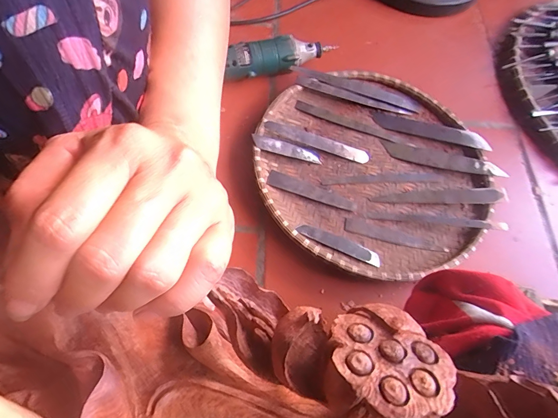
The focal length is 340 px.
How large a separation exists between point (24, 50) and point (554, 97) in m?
0.707

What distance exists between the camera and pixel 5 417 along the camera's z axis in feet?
0.360

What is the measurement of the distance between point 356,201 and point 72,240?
16.19 inches

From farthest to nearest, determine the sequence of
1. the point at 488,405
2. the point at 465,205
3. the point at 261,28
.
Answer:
the point at 261,28 > the point at 465,205 > the point at 488,405

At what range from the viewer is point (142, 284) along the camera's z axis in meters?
0.118

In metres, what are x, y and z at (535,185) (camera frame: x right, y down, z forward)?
(0.372, -0.034, 0.499)

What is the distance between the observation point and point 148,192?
0.124 m

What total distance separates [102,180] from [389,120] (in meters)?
0.503

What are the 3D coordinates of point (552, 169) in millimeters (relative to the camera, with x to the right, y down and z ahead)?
(410, -60, 515)

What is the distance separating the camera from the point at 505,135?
1.719ft

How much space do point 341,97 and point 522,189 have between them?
296 millimetres

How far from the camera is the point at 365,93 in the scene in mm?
547

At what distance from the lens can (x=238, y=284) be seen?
153 mm

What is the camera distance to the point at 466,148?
51.4cm

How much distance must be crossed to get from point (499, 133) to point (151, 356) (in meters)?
0.569

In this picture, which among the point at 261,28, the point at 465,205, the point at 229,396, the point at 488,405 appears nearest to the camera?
the point at 488,405

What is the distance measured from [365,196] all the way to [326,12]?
1.293 ft

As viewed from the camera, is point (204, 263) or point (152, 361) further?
point (152, 361)

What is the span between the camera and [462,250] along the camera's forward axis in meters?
0.438

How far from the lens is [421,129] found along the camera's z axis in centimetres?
54.0

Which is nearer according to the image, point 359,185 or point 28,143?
point 28,143

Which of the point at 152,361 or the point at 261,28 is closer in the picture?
the point at 152,361

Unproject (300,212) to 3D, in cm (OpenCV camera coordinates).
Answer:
(3.0, 0.5, 46.7)
